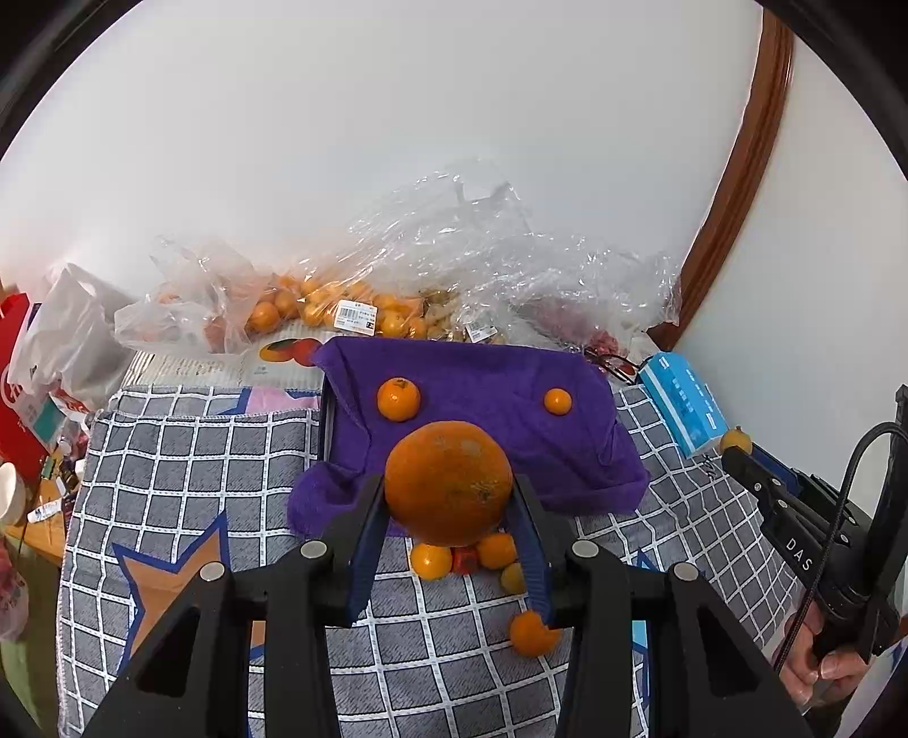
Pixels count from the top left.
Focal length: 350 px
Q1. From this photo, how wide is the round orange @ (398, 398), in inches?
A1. 1.7

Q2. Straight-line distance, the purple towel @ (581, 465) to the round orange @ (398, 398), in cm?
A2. 21.1

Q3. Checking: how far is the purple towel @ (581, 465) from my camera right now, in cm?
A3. 36.1

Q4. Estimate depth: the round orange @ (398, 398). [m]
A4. 0.332

